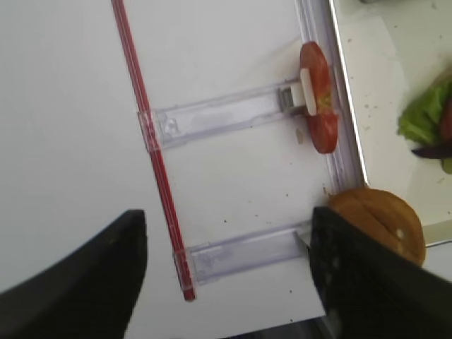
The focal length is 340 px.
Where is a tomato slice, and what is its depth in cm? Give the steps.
Position in the image: (322, 123)
Opposite edges: (307, 42), (328, 152)
Size in pixels = sqrt((328 - 307)^2 + (152 - 42)^2) = 112 px
Physical size: about 9.0 cm
Depth = focal length * physical size / size in pixels = 340 * 9.0 / 112 = 27.3 cm
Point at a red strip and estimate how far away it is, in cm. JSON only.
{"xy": [145, 116], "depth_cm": 32.7}
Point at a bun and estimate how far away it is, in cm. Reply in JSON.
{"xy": [376, 211], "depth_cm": 28.6}
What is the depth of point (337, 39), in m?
0.32
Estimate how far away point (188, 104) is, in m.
0.33
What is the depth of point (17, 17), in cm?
31.7
